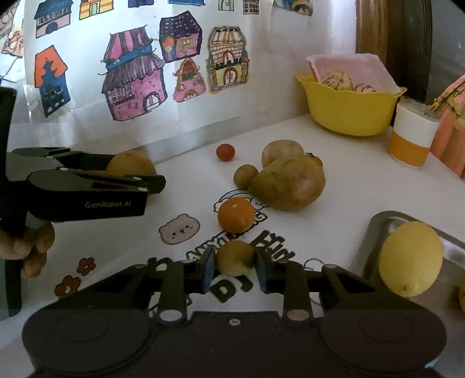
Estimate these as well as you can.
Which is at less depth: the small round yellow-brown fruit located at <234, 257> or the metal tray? small round yellow-brown fruit
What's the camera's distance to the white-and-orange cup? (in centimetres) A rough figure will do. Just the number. 25
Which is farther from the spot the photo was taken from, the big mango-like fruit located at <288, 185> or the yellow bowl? yellow bowl
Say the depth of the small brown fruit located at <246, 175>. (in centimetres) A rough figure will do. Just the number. 23
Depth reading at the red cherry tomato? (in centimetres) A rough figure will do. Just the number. 28
